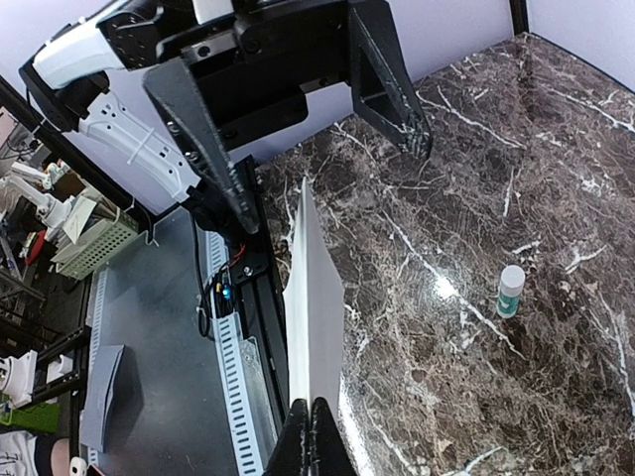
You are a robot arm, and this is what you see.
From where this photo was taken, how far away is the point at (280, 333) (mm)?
About 447 mm.

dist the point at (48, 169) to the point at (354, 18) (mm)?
About 1231 mm.

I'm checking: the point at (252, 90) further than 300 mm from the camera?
Nope.

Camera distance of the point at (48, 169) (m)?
About 0.926 m.

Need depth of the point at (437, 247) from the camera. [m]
About 0.418 m.

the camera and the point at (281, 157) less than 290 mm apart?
Nope.

